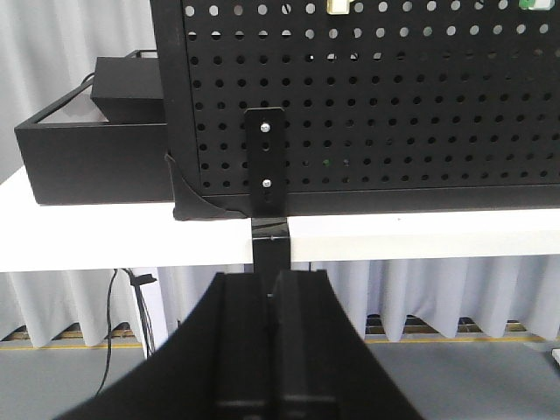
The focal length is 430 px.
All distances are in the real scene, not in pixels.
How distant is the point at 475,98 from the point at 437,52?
4.8 cm

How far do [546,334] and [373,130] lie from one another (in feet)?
4.52

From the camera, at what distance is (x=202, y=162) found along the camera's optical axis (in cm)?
33.8

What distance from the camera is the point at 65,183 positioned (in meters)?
0.38

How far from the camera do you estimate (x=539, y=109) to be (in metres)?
0.33

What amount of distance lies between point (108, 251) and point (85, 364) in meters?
1.14

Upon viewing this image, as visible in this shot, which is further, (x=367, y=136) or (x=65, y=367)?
(x=65, y=367)

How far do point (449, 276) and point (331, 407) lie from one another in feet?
4.31

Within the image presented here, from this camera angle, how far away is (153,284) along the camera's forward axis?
0.69 metres

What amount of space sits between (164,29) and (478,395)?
130.2 centimetres

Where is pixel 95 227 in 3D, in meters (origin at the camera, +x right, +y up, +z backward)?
(-0.144, -0.030, -0.359)

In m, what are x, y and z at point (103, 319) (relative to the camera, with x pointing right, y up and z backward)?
(-0.507, -0.393, -1.332)

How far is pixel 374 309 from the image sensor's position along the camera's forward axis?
4.462 ft

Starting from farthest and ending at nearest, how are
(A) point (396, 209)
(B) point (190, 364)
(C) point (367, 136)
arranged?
1. (A) point (396, 209)
2. (C) point (367, 136)
3. (B) point (190, 364)

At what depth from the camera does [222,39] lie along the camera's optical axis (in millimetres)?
296

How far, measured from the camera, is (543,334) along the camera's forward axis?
135.3cm

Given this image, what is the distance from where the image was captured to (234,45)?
0.30 metres

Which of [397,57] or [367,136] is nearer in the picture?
[397,57]

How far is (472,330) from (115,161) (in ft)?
4.44

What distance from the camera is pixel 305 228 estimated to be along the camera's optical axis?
1.151ft

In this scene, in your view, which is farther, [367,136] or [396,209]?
[396,209]

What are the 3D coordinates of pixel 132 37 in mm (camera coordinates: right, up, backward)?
(-334, 377, -1060)

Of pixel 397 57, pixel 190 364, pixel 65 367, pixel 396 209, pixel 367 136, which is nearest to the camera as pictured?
pixel 190 364
